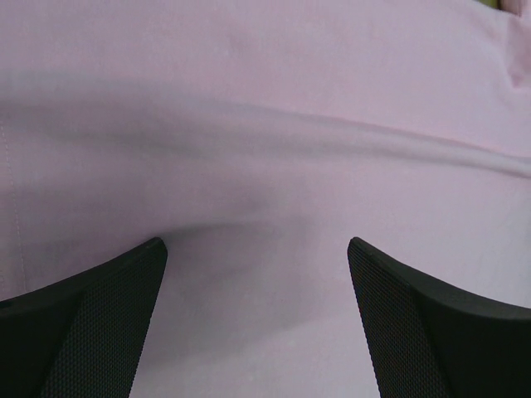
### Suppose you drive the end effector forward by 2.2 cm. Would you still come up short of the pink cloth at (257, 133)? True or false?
true

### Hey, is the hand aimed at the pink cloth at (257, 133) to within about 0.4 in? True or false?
false

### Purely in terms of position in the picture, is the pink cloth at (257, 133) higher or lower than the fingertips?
higher

